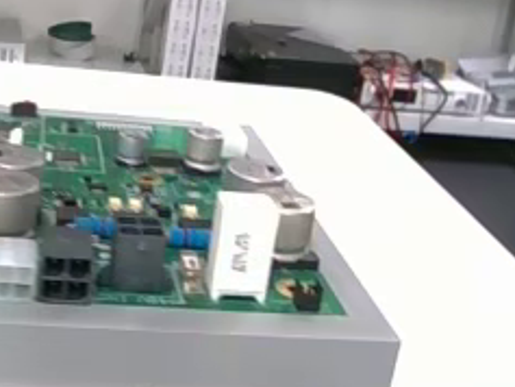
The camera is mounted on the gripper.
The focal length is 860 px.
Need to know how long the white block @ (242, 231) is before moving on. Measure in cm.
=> 2.7 cm.
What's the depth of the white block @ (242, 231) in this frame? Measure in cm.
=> 22.7 cm.
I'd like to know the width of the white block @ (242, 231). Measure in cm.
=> 1.7 cm.
